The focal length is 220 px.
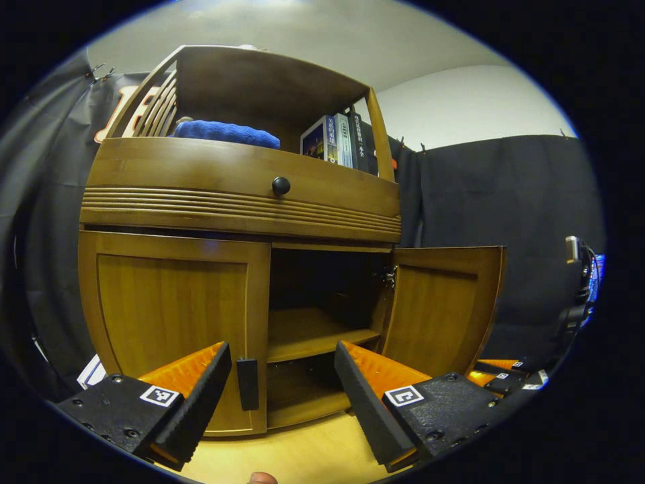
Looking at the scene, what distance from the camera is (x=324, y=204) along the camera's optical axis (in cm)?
31.4

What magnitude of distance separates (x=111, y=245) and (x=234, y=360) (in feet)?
0.810

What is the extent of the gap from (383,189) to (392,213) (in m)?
0.054

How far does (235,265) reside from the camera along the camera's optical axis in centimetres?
25.3

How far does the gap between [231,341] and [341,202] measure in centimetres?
28.7

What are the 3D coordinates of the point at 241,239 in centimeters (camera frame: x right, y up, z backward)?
(-10.2, 0.4, -25.9)

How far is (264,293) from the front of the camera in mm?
275

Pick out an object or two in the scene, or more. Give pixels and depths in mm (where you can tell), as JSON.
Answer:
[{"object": "shelf", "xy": [318, 333], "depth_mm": 412}, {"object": "pale wooden floor", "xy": [298, 450]}, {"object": "wooden shoe cabinet", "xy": [238, 202], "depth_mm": 247}, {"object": "blue towel", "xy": [226, 132], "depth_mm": 270}, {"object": "black knob", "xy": [281, 185], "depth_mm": 267}]

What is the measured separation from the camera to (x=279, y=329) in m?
0.413

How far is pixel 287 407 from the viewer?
15.21 inches

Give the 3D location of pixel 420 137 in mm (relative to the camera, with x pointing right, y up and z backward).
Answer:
(669, 756, -1145)

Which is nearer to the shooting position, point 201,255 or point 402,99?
point 201,255

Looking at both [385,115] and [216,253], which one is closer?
[216,253]

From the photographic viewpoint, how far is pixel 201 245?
0.225 m

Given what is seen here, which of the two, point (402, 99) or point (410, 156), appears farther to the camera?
point (402, 99)

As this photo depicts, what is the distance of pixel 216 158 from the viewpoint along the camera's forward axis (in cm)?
23.4

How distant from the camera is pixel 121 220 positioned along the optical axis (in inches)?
6.53

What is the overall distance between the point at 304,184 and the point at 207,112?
22.90 inches
